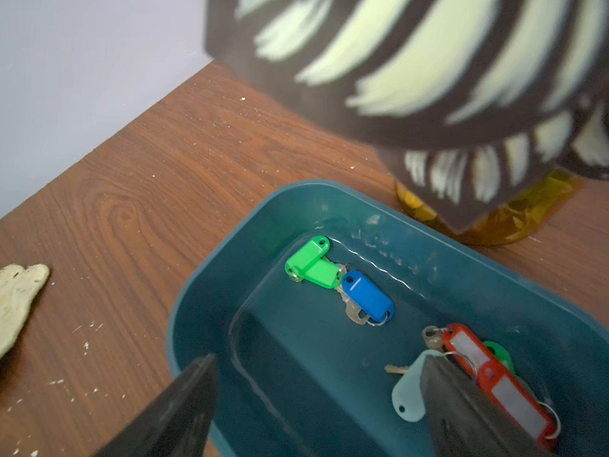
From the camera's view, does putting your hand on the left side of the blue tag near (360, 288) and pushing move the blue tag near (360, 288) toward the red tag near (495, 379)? yes
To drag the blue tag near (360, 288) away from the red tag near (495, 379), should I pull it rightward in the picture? no
